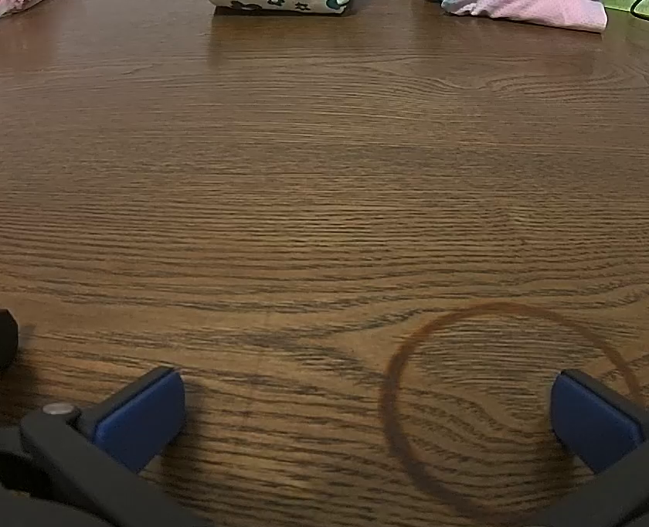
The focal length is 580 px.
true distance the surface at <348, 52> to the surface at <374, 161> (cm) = 13.7
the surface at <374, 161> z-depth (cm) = 24.6
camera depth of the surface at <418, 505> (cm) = 12.8
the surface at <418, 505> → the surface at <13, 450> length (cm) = 9.1
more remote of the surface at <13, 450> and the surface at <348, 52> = surface at <348, 52>
